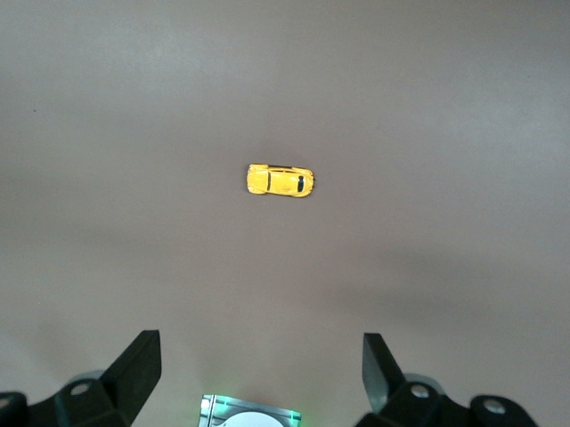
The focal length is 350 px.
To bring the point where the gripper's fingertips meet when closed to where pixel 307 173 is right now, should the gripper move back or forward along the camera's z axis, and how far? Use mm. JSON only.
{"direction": "forward", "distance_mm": 385}

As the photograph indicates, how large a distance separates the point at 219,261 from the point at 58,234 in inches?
11.56

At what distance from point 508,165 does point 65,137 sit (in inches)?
28.60

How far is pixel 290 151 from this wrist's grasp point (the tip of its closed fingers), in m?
0.428

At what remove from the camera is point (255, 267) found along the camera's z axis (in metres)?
0.607

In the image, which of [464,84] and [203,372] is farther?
[203,372]

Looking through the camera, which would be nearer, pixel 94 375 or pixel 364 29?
pixel 364 29

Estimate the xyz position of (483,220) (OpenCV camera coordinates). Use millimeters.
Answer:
(326, 9, 569)

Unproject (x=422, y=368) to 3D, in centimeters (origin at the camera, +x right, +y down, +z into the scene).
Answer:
(25.2, 28.7, 63.7)

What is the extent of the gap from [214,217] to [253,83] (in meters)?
0.229

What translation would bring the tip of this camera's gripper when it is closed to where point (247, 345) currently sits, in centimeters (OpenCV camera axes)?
(-6.4, 18.5, 48.0)

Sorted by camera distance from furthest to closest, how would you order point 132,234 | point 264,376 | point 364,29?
point 264,376
point 132,234
point 364,29

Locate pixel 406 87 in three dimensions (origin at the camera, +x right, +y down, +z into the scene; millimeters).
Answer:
(184, -196, 528)

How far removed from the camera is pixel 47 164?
1.909ft

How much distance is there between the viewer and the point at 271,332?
63.5cm

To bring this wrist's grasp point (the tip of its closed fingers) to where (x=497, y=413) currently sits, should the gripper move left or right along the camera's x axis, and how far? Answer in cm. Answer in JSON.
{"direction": "right", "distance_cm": 6.8}

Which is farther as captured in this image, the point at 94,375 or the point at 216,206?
the point at 94,375

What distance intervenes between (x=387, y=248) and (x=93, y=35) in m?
0.584

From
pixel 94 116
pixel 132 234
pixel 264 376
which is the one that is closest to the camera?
pixel 94 116

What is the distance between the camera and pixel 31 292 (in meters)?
0.639

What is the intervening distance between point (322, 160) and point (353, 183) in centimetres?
6.3

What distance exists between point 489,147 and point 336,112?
0.249 metres

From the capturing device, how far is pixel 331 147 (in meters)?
0.555

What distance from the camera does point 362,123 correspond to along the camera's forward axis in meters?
0.544

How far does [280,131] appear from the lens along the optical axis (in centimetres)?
55.3

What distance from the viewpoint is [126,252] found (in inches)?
24.09

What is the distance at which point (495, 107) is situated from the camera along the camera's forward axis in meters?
0.528
